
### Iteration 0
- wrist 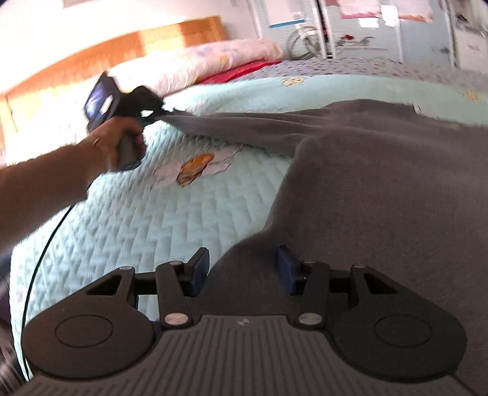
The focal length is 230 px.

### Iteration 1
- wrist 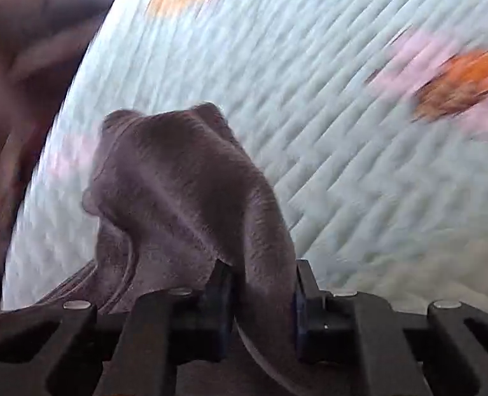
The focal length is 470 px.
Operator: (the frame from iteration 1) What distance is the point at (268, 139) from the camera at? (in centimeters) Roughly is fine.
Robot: 33
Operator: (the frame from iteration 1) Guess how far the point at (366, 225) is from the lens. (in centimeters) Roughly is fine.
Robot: 26
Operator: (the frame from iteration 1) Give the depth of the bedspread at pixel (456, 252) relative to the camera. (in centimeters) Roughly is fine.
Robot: 23
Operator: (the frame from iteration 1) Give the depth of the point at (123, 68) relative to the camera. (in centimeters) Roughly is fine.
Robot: 48
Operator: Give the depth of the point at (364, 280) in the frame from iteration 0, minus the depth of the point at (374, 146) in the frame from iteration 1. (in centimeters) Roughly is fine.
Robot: -22
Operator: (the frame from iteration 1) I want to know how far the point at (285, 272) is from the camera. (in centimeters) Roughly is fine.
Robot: 12
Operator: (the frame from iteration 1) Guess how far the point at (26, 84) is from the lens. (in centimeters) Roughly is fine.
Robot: 145
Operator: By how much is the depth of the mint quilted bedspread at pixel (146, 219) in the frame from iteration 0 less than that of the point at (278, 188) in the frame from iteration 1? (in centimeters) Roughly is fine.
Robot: 5
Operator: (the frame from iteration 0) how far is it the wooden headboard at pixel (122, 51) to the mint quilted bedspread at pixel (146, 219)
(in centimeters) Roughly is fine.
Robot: 118
